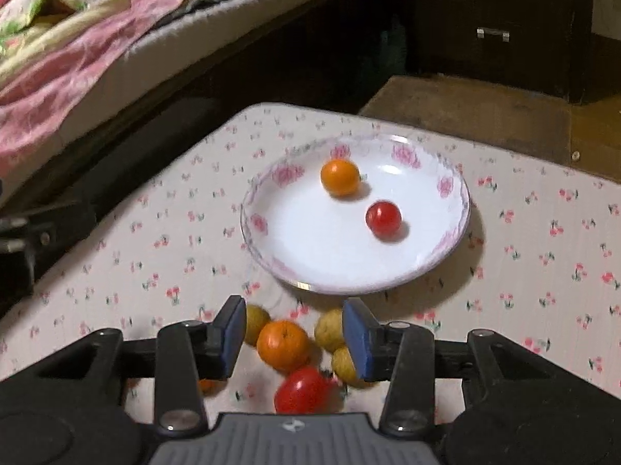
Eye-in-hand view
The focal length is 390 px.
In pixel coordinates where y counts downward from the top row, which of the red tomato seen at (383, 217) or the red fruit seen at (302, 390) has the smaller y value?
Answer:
the red tomato
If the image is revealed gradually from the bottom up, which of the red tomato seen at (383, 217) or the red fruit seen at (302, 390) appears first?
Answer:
the red fruit
